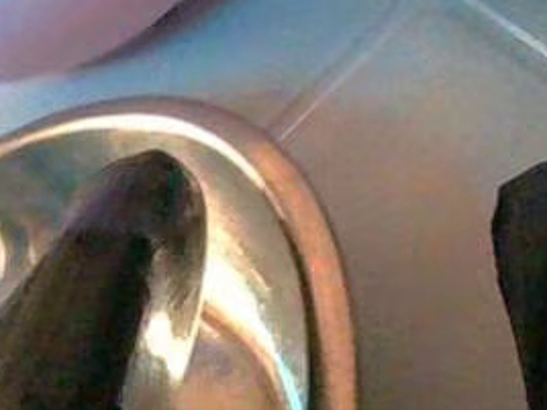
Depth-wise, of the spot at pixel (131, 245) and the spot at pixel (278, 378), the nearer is the spot at pixel (131, 245).
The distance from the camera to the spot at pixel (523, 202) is 9.2 cm.
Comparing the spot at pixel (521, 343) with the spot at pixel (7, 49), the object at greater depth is the spot at pixel (7, 49).
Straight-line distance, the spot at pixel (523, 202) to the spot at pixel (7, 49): 10.5 cm.
